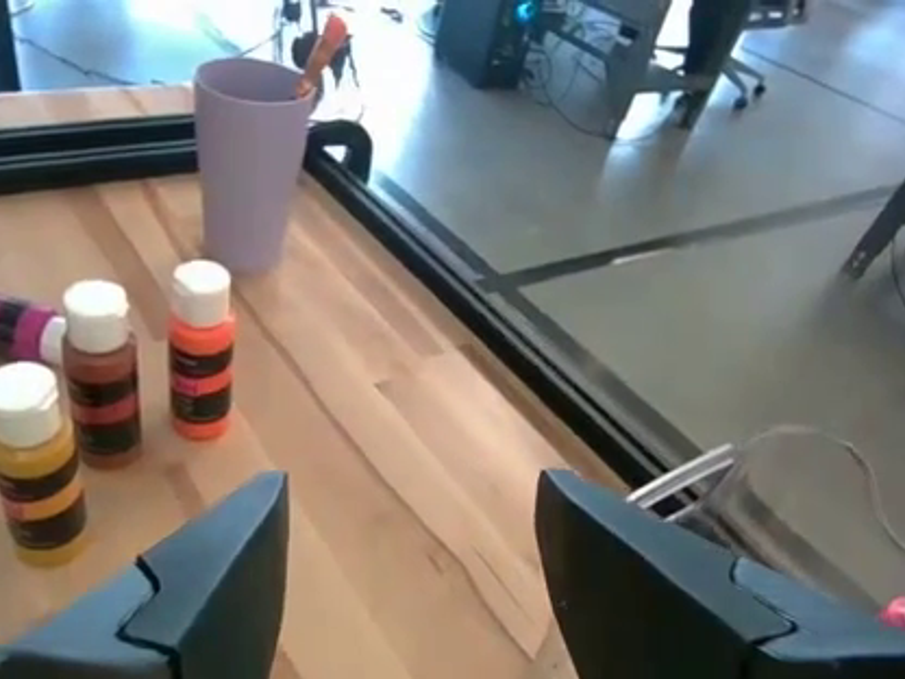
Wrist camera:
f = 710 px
> Is the white cap at column 20, row 392 or the purple cup longer in real life? Return JSON.
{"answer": "purple cup"}
> in the frame, does the purple cup sit left or right of the white cap at column 20, row 392? Return JSON.
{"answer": "right"}
> Compared with the white cap at column 20, row 392, is the purple cup closer to the camera or farther from it? Return JSON.
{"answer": "farther"}
> Within the camera frame, is the purple cup situated up or down from the white cap at column 20, row 392? Return JSON.
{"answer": "up"}
